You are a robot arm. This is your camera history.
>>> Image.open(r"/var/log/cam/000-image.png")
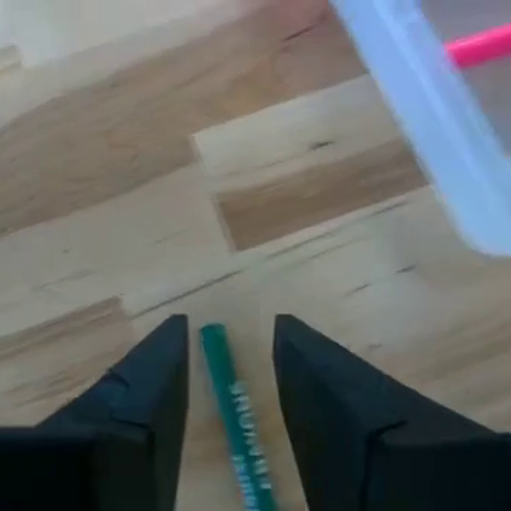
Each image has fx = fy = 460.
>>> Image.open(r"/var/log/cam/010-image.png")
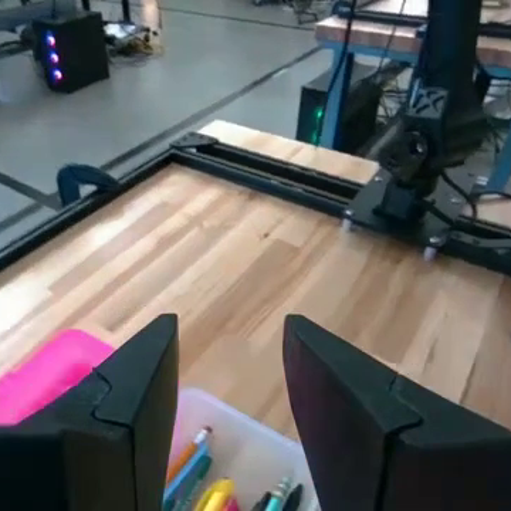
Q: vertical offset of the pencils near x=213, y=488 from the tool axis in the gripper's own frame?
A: Down by 9.1 inches
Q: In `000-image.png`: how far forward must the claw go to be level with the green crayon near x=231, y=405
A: ~1.1 inches
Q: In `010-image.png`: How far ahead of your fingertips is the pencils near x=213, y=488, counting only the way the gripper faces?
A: ~6.8 inches
